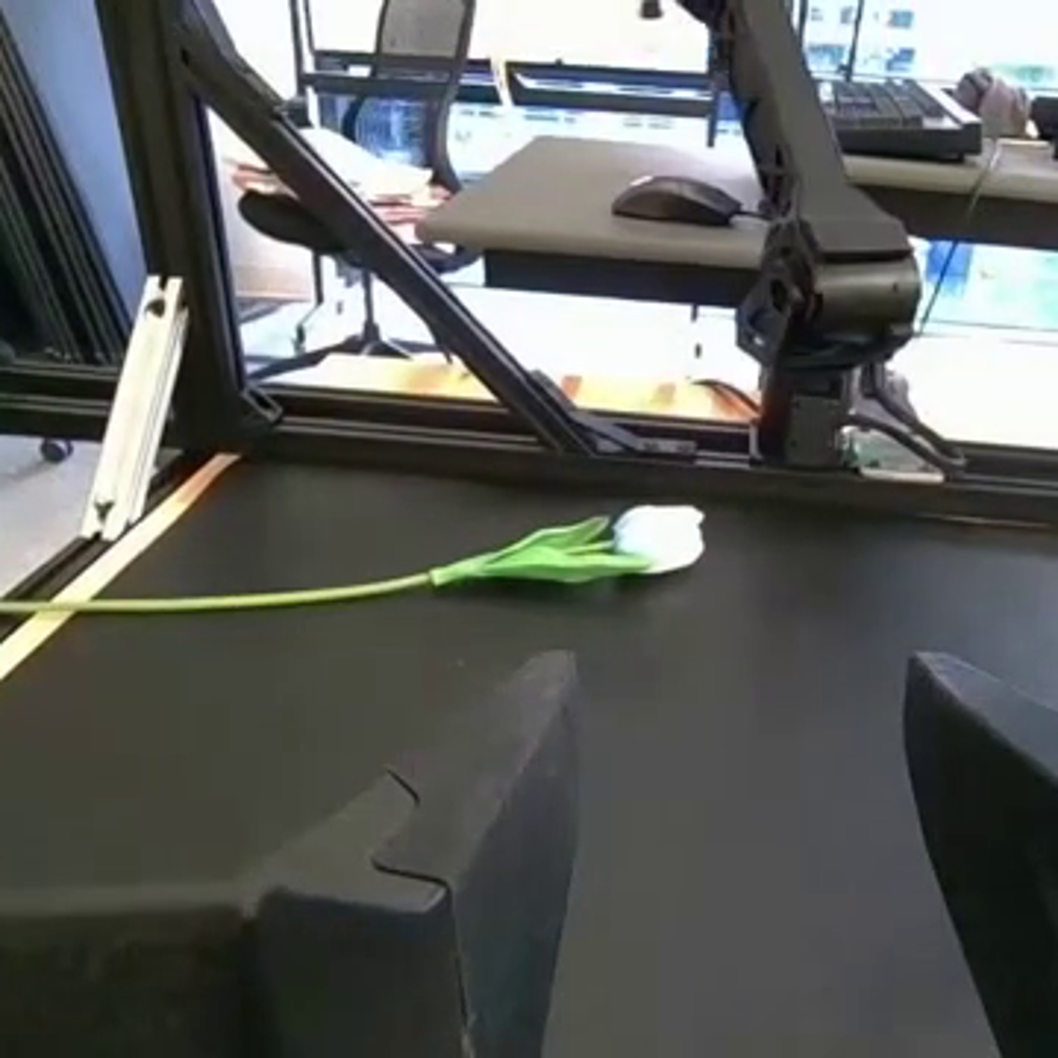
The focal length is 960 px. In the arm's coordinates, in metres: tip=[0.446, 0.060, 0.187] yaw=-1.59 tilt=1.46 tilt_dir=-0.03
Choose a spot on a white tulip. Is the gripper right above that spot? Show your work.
White tulip: pixel (653, 530)
Where the gripper would land: below the picture
Offset right in the picture: about -0.009 m
Offset up in the picture: about 0.350 m
Picture right, in the arm's axes = (cos(yaw), sin(yaw)) = (cos(-1.59), sin(-1.59)) = (-0.019, -1.000)
Picture up, in the arm's axes = (-sin(yaw), cos(yaw)) = (1.000, -0.019)
Move = offset right * picture right + offset up * picture up = -0.009 * (-0.019, -1.000) + 0.350 * (1.000, -0.019) = (0.350, 0.002) m
Goal = tip + move = (0.446, 0.060) + (0.350, 0.002) = (0.796, 0.062) m
Length of the move = sqrt(0.350^2 + 0.002^2) = 0.350 m
Lined up (within 0.02 m)? 0.350 >= 0.02, so no
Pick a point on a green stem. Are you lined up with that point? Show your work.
Green stem: pixel (268, 601)
Where the gripper would land: below the picture
Offset right in the picture: about -0.188 m
Offset up in the picture: about 0.295 m
Picture right, in the arm's axes = (cos(yaw), sin(yaw)) = (cos(-1.59), sin(-1.59)) = (-0.019, -1.000)
Picture up, in the arm's axes = (-sin(yaw), cos(yaw)) = (1.000, -0.019)
Move = offset right * picture right + offset up * picture up = -0.188 * (-0.019, -1.000) + 0.295 * (1.000, -0.019) = (0.299, 0.182) m
Goal = tip + move = (0.446, 0.060) + (0.299, 0.182) = (0.745, 0.242) m
Length of the move = sqrt(0.299^2 + 0.182^2) = 0.350 m
Lined up (within 0.02 m)? 0.350 >= 0.02, so no
